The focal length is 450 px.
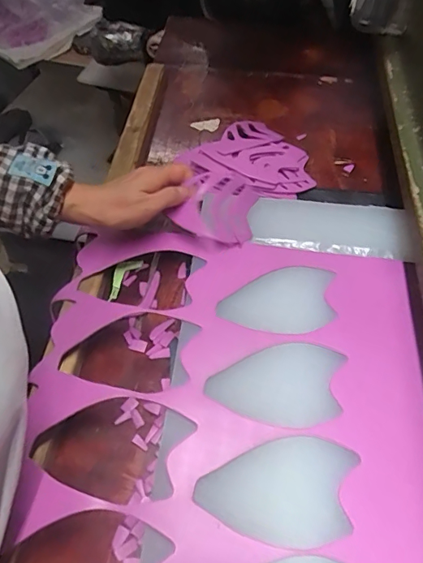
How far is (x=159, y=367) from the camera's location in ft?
1.55

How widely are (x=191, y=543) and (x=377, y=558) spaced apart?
138 millimetres

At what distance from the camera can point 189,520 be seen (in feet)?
1.18

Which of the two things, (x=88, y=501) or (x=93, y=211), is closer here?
(x=88, y=501)

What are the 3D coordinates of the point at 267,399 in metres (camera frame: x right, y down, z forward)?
(0.051, 0.105, 0.414)

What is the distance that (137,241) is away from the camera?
0.52 meters

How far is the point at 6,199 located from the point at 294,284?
293 mm

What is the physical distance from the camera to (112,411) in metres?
0.45

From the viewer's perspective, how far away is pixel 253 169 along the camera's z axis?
57.6 cm

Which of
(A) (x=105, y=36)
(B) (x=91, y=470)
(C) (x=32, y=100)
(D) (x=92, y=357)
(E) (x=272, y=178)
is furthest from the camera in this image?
(C) (x=32, y=100)

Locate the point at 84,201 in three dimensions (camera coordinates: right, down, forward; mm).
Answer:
(-124, -79, 449)

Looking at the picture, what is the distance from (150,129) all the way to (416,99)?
0.37 meters

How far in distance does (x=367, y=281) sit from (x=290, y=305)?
0.09 m

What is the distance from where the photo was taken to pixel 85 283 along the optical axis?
1.616 ft

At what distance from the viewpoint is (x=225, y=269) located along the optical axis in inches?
19.36

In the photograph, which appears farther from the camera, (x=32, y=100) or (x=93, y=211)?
(x=32, y=100)

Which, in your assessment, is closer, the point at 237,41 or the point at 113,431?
the point at 113,431

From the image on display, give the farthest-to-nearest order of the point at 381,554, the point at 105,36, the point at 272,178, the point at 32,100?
the point at 32,100 → the point at 105,36 → the point at 272,178 → the point at 381,554

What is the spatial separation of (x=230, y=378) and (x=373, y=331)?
151 mm

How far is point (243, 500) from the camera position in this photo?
0.37 m

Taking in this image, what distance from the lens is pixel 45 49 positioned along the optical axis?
43.82 inches

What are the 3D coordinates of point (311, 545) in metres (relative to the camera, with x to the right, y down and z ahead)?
(0.076, 0.196, 0.354)

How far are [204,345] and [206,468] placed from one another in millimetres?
108
